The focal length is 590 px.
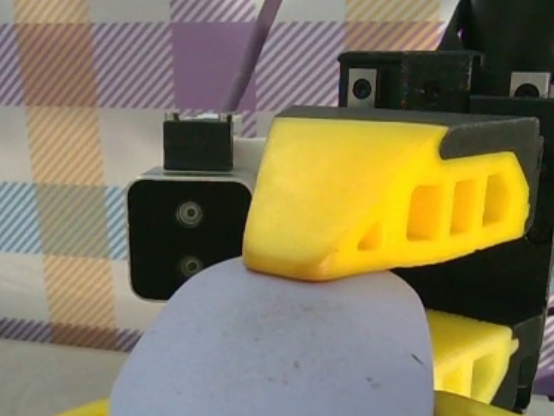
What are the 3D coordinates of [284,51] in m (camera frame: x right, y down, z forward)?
(0.008, -0.156, 0.579)

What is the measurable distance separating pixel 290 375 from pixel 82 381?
56.0cm

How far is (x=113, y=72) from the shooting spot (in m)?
0.617

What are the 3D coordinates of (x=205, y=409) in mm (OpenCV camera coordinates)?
(-8, 22, 63)

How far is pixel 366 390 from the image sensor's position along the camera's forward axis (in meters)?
0.066

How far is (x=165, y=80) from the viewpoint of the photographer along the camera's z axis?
2.001 ft

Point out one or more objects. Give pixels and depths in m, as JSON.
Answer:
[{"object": "case", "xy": [272, 398], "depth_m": 0.064}]

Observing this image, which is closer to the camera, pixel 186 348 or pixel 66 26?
pixel 186 348

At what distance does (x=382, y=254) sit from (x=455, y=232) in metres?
0.021

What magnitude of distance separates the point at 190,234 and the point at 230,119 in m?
0.038

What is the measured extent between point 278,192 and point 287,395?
0.041m

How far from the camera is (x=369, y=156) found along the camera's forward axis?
0.321 feet

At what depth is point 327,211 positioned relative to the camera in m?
0.093

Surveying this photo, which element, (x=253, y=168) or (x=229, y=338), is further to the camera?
(x=253, y=168)

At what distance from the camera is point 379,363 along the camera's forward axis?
70mm

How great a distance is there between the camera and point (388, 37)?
55.8 centimetres

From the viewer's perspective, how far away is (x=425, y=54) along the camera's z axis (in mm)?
150

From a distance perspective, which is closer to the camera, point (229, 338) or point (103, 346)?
point (229, 338)
